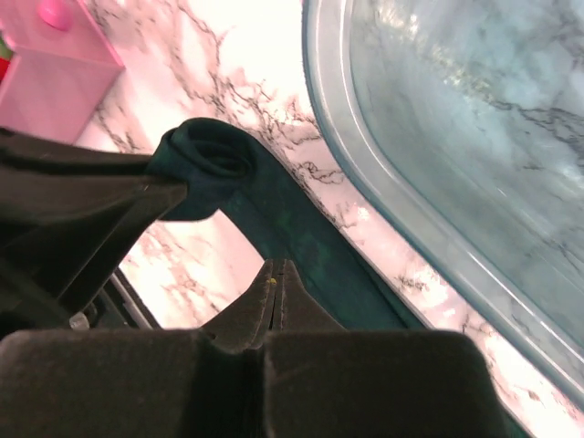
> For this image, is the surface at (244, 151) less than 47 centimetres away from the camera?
Yes.
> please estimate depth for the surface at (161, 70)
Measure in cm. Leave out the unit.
25.4
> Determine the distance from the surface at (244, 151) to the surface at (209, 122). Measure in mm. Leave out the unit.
30
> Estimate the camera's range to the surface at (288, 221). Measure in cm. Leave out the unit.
22.8
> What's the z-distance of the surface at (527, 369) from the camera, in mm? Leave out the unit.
186
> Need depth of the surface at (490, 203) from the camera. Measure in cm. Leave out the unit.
17.8
